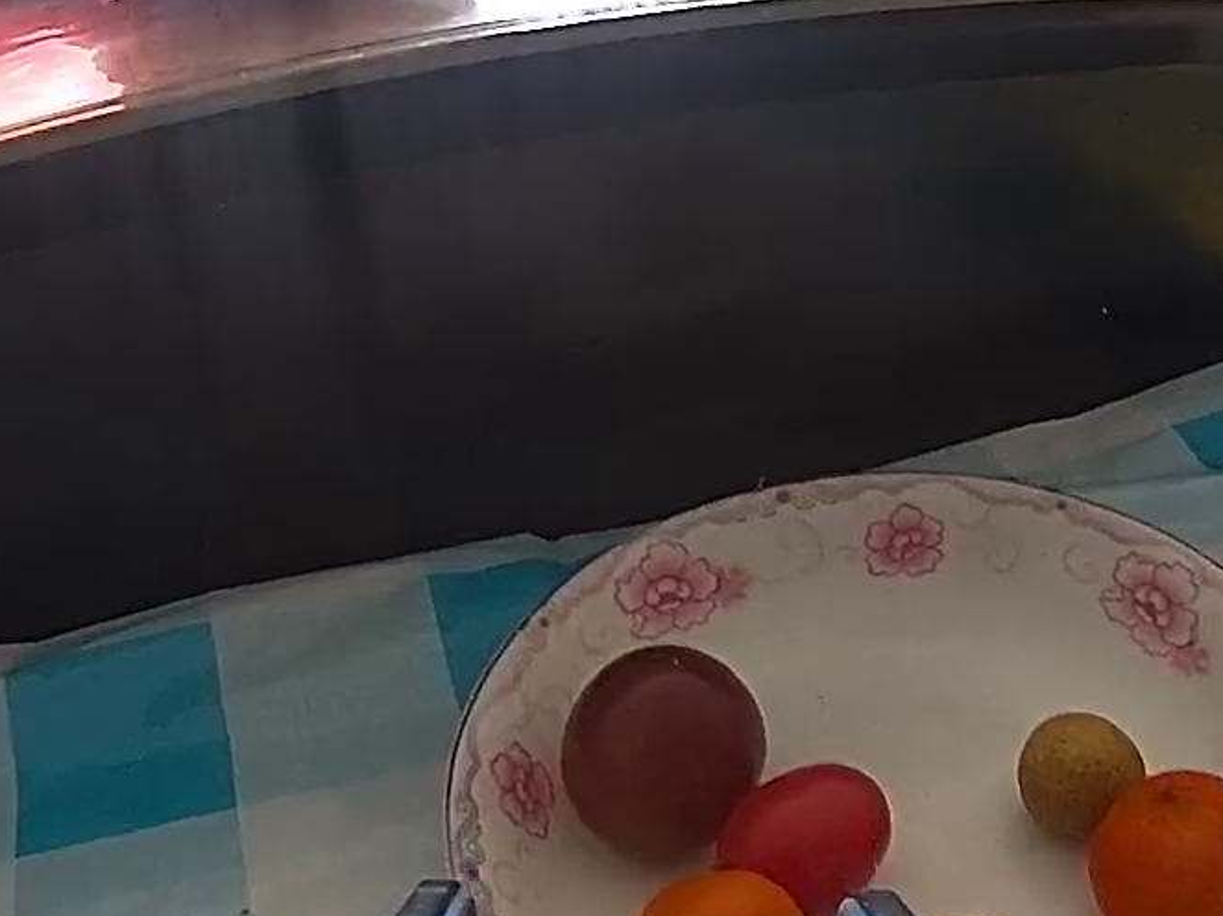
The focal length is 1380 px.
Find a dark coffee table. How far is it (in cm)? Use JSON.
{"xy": [828, 0], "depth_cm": 28.4}
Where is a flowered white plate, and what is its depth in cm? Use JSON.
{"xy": [933, 518], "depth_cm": 32.7}
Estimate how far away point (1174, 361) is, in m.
0.403
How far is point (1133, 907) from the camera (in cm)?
24.2
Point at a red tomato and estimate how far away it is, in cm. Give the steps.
Location: (804, 820)
Edge pixels: (752, 794), (875, 872)
Size in pixels = √((875 - 752)² + (872 - 794)²) = 146 px
True size ≈ 2.8 cm
Depth = focal length · true size / size in pixels = 1380 · 2.8 / 146 = 26.5 cm
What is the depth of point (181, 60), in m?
0.277
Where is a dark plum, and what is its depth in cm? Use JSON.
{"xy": [667, 752], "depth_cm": 26.5}
